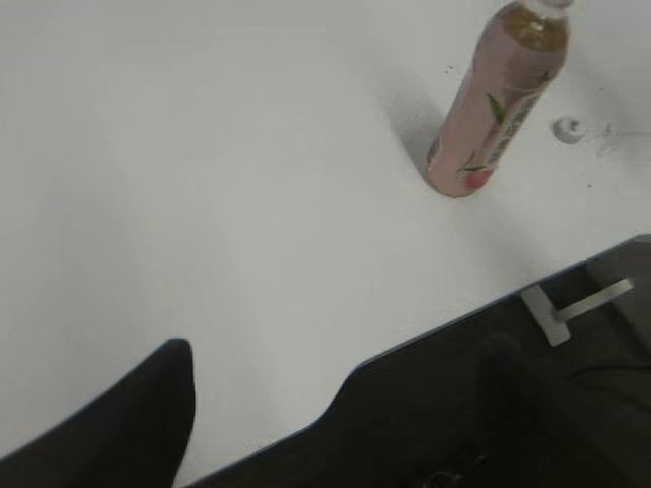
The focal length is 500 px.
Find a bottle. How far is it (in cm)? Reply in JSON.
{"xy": [521, 51], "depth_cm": 34.3}
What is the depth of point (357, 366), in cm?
37.9
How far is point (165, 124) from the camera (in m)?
0.48
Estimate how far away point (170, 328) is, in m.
0.38
